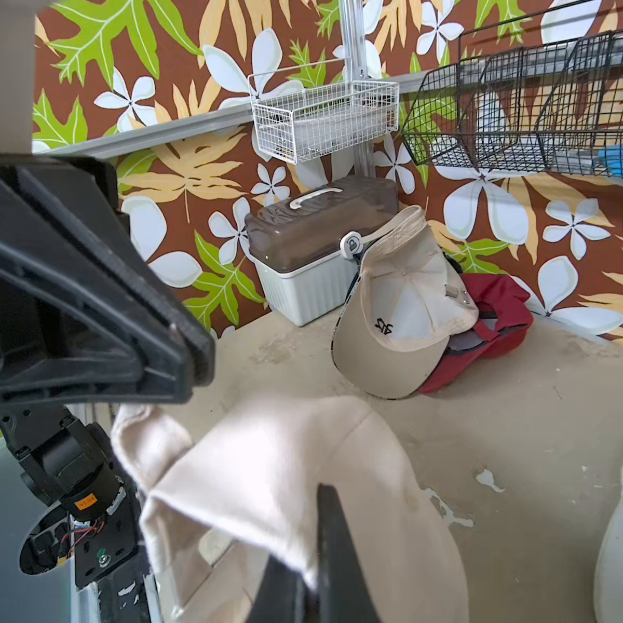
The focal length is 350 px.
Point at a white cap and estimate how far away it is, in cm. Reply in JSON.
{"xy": [410, 306], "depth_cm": 59.7}
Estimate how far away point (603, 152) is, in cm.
40.8
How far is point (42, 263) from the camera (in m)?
0.087
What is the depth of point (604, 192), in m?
0.524
